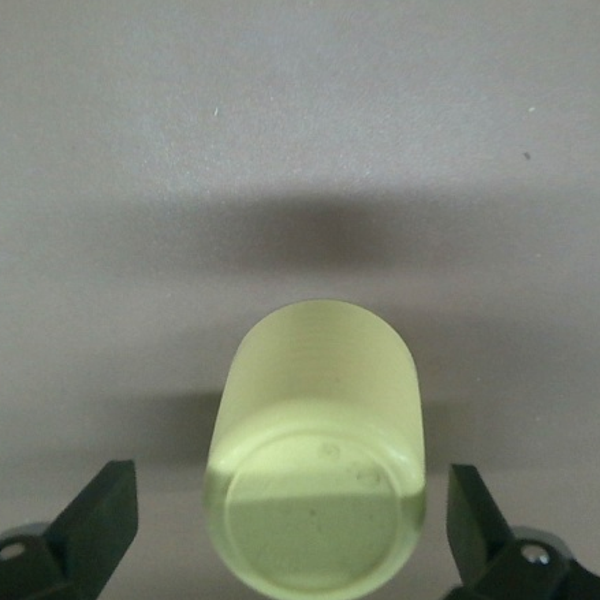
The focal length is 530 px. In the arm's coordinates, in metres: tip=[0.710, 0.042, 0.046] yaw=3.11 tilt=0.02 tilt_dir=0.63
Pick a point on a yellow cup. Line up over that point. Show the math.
Yellow cup: pixel (316, 473)
Going straight down, the gripper lands at: (297, 477)
Error right in the picture ≈ 0.007 m
Error up in the picture ≈ 0.020 m
Picture right, in the arm's axes = (cos(yaw), sin(yaw)) = (cos(3.11), sin(3.11)) = (-1.000, 0.032)
Picture up, in the arm's axes = (-sin(yaw), cos(yaw)) = (-0.032, -1.000)
Move = error right × picture right + error up × picture up = 0.007 × (-1.000, 0.032) + 0.020 × (-0.032, -1.000) = (-0.008, -0.020) m
Target = tip + move = (0.710, 0.042) + (-0.008, -0.020) = (0.702, 0.022) m
Length of the move = √((-0.008)² + (-0.020)²) = 0.022 m
Lined up before the move (within 0.02 m)? 0.022 ≥ 0.02, so no
